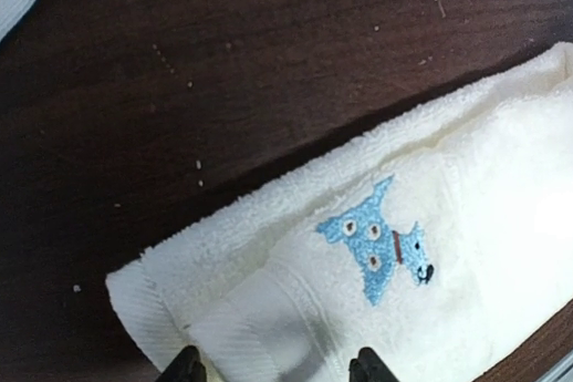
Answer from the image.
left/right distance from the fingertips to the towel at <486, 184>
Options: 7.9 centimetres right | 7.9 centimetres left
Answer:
7.9 centimetres right
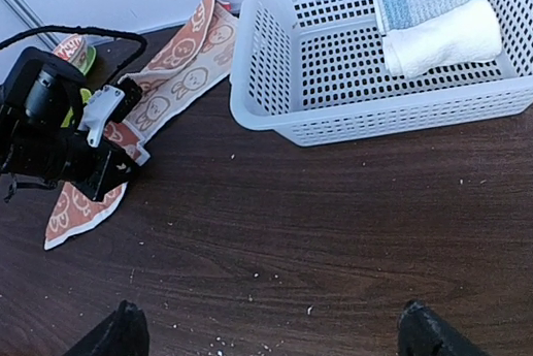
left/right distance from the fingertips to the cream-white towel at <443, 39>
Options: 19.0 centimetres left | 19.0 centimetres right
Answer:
19.0 centimetres right
